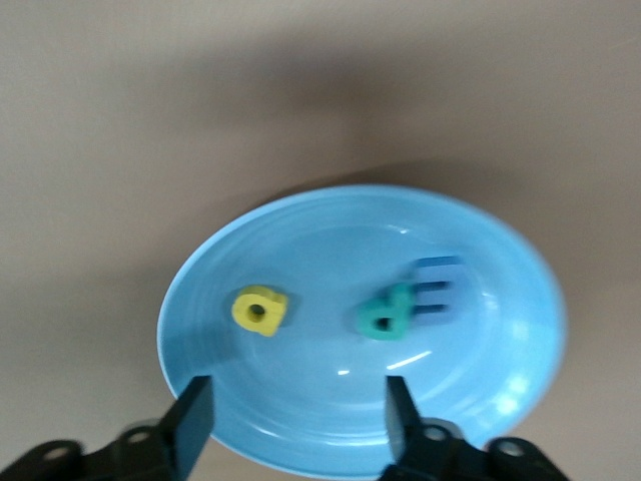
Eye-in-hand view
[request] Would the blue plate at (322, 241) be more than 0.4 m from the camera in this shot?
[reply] nope
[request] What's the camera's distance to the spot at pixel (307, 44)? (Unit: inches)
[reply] 5.7 in
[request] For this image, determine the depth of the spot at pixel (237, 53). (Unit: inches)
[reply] 5.8 in
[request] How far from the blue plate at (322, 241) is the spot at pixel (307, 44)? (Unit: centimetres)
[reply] 8.1 cm
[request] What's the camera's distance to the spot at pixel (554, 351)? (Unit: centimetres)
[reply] 18.7 cm
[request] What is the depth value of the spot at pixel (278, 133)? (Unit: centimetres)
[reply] 16.2 cm
